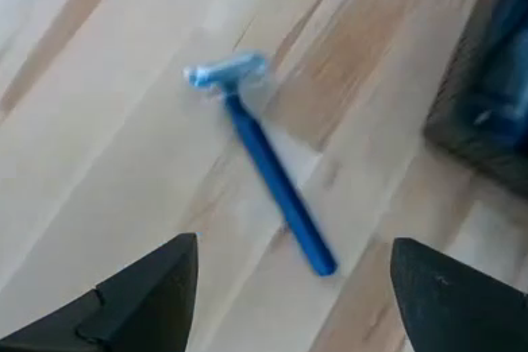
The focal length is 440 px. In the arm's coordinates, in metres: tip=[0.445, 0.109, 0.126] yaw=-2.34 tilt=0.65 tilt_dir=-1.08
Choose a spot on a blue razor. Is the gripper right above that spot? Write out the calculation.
Blue razor: pixel (261, 155)
Where the gripper would land: (227, 284)
Error right in the image ~ 0.014 m
Error up in the image ~ 0.062 m
Image right, in the arm's axes = (cos(yaw), sin(yaw)) = (cos(-2.34), sin(-2.34)) = (-0.696, -0.718)
Image up, in the arm's axes = (-sin(yaw), cos(yaw)) = (0.718, -0.696)
Move = error right * image right + error up * image up = 0.014 * (-0.696, -0.718) + 0.062 * (0.718, -0.696) = (0.035, -0.053) m
Target = tip + move = (0.445, 0.109) + (0.035, -0.053) = (0.480, 0.056) m
Distance to move = sqrt(0.035**2 + (-0.053)**2) = 0.064 m
Lined up (within 0.02 m)? 0.064 >= 0.02, so no
